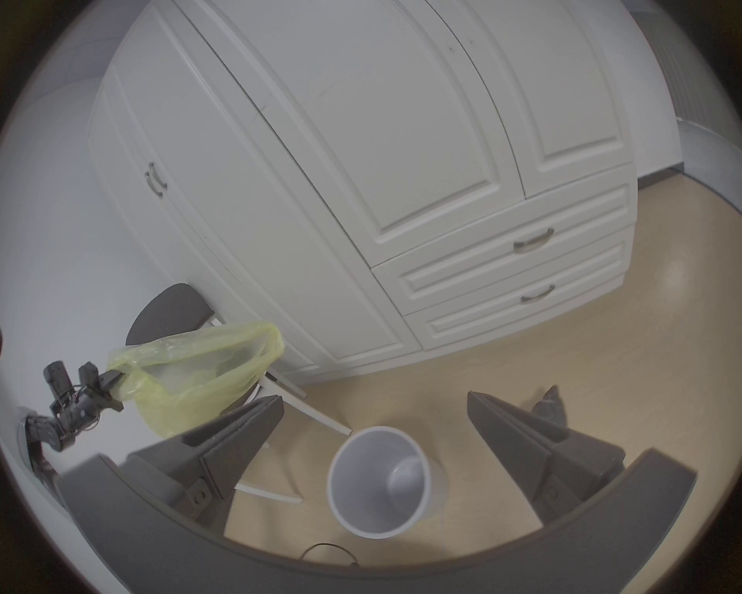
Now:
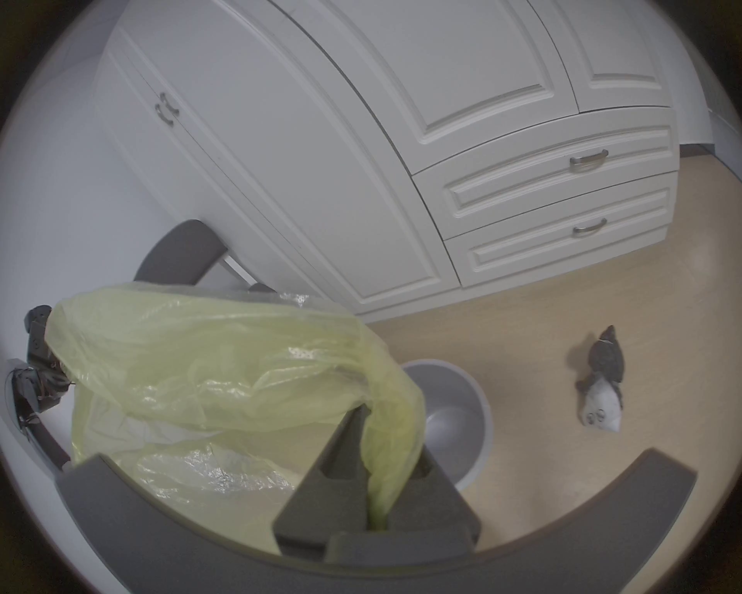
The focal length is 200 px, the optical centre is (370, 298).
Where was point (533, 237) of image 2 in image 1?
[483, 309]
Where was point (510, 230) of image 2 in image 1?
[461, 305]
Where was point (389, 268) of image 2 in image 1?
[358, 336]
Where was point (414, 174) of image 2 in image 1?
[373, 267]
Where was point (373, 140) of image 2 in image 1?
[337, 239]
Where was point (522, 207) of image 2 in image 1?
[470, 287]
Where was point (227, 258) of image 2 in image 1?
[214, 319]
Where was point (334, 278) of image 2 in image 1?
[310, 342]
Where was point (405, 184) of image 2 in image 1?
[366, 274]
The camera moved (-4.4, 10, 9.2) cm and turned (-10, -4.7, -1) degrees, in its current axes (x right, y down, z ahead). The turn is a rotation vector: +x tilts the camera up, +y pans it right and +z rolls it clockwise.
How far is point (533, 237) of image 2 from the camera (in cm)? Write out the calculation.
Same point in image 1: (483, 309)
Lens distortion: too large to triangulate
Depth ≈ 40.9 cm
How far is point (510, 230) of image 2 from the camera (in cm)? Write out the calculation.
Same point in image 1: (461, 305)
Lens distortion: too large to triangulate
Depth ≈ 41.4 cm
